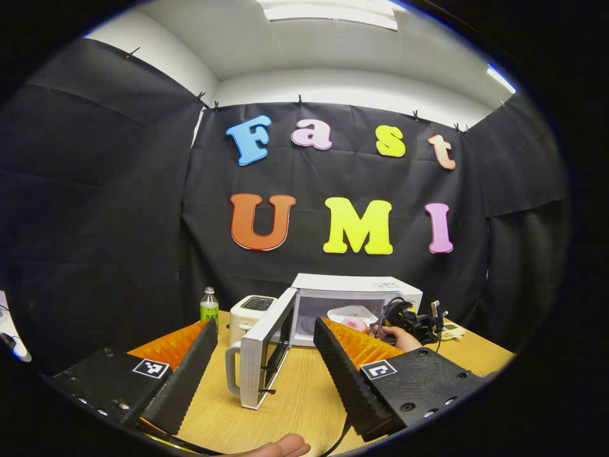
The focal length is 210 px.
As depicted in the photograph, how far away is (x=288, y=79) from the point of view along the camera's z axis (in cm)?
116.1

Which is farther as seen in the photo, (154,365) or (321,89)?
(321,89)

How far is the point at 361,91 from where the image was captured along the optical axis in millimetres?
1116

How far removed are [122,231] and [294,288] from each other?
74.3cm

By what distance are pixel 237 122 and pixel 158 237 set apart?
88.6 centimetres

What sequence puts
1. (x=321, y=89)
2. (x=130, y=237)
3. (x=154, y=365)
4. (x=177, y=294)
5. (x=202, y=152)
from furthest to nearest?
(x=321, y=89)
(x=202, y=152)
(x=177, y=294)
(x=130, y=237)
(x=154, y=365)

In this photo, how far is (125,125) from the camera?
527 mm

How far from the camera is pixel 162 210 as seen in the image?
0.80 meters

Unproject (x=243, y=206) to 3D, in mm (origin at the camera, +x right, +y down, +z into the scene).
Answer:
(-302, -125, 968)

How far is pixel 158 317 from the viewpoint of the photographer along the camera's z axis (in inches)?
27.89

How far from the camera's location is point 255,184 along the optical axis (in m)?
0.99

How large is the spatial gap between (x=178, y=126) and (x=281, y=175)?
690mm

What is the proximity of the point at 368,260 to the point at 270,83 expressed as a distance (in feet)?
4.99

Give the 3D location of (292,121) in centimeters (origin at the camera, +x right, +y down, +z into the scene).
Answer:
(-4.9, -71.6, 104.8)

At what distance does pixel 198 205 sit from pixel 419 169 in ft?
4.12

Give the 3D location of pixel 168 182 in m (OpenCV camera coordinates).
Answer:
(-0.674, -0.271, 0.830)

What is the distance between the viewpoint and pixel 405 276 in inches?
35.43

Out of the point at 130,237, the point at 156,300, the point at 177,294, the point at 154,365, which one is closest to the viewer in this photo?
the point at 154,365

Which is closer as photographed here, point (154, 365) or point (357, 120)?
point (154, 365)

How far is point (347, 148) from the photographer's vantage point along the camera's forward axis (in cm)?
102.6

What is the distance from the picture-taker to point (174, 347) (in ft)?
0.27

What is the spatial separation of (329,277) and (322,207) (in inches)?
15.68
